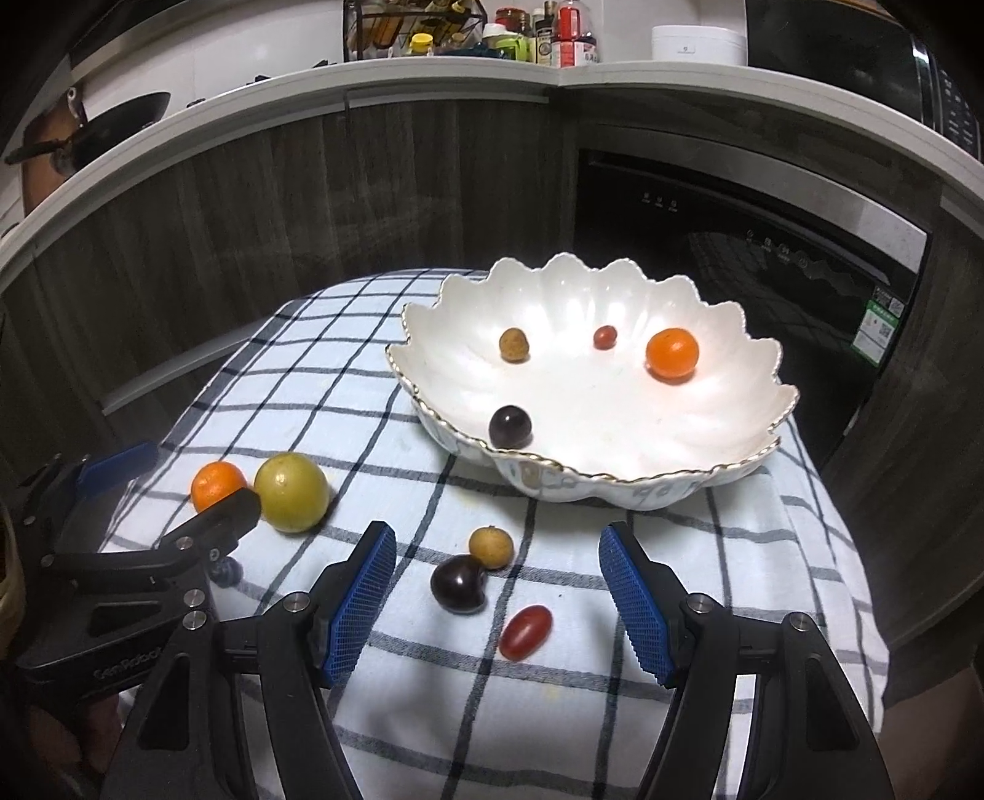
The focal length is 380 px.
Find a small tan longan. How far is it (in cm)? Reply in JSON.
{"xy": [491, 545], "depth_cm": 18.3}
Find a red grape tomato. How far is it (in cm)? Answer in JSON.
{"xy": [524, 631], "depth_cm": 15.2}
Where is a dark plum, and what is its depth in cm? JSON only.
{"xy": [509, 427], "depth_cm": 23.4}
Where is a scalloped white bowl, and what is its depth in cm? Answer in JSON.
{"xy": [646, 487], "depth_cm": 15.0}
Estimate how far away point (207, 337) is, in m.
0.487
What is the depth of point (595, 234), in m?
0.631
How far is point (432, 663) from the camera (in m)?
0.152
